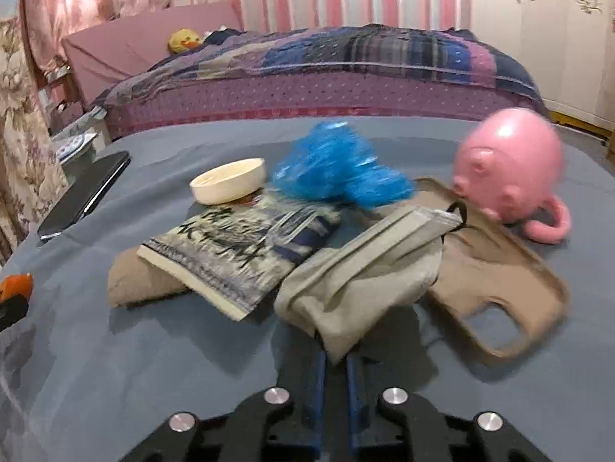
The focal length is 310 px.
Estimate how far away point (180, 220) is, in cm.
22.6
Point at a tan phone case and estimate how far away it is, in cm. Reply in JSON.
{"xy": [498, 288], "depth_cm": 15.7}
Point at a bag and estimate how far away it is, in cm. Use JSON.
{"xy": [338, 168], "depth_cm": 18.8}
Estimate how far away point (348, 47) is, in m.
0.926
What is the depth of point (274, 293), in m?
0.167
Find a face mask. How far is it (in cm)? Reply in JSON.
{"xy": [363, 278], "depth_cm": 11.6}
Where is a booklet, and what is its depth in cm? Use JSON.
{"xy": [243, 253], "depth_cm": 15.3}
